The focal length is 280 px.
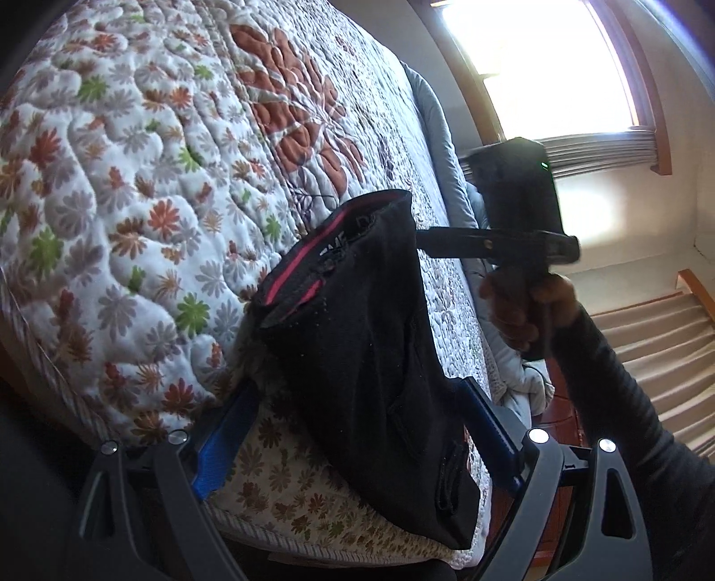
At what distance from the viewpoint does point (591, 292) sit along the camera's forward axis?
1662 mm

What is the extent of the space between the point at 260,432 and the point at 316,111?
0.714 feet

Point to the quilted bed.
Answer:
[134,179]

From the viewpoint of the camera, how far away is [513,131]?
1466 mm

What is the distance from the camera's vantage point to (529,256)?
0.142 meters

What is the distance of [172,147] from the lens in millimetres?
74

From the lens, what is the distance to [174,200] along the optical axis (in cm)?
7.7

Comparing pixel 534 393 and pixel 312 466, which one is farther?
pixel 534 393

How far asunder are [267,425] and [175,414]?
0.043 meters

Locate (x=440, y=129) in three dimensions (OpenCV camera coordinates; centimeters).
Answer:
(35.8, -75.5, 97.4)

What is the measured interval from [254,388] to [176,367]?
0.107ft

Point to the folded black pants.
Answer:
(362, 322)

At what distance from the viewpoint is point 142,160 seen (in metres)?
0.063

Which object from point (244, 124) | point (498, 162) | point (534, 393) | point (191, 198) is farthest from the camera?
point (534, 393)

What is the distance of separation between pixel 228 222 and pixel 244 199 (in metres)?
0.015

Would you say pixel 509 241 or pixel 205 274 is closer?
pixel 205 274

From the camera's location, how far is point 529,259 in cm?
14.3

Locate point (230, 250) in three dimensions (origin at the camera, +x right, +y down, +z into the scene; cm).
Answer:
(-5.0, -2.2, 9.9)

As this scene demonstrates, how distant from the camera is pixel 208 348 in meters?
0.085
